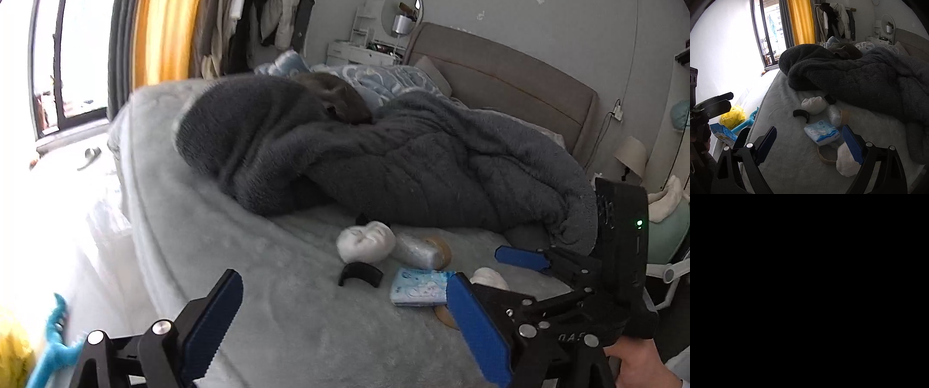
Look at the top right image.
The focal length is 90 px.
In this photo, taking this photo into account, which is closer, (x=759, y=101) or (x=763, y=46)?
(x=759, y=101)

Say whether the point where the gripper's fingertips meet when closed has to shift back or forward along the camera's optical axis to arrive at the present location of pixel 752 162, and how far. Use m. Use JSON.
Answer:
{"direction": "back", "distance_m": 0.084}

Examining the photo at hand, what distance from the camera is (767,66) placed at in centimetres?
212.6

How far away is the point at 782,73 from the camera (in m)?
0.542

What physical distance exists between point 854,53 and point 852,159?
536 mm

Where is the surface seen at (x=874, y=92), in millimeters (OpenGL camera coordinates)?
(191, 23, -220)

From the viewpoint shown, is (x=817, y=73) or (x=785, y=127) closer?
(x=785, y=127)

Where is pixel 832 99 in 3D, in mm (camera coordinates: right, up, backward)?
(76, 3, -291)

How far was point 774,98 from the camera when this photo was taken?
346 mm

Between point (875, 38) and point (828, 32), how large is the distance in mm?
1132

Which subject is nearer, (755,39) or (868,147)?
(868,147)

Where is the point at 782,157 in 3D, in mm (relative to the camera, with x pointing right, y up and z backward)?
(-59, -123, -164)

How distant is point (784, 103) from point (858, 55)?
0.497 meters

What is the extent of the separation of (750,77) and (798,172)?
1842mm

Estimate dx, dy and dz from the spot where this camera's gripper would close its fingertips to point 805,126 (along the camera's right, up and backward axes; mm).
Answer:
(-10, -29, -101)

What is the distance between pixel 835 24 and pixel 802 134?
1980 millimetres

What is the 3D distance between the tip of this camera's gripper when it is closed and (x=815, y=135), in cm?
5.2

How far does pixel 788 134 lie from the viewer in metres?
0.212

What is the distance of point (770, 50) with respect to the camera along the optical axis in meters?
1.915

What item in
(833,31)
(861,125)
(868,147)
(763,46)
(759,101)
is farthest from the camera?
(763,46)

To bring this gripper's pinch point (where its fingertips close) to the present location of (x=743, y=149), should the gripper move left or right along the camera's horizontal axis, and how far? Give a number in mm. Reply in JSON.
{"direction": "left", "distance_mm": 60}

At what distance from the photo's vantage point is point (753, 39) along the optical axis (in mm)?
1462

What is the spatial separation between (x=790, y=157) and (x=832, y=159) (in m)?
0.088

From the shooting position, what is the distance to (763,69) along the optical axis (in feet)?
6.589

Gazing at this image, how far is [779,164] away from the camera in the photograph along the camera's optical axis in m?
0.150

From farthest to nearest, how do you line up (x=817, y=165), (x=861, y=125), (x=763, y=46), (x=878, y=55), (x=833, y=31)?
(x=763, y=46) > (x=833, y=31) > (x=878, y=55) > (x=861, y=125) > (x=817, y=165)

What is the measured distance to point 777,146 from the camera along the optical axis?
0.185m
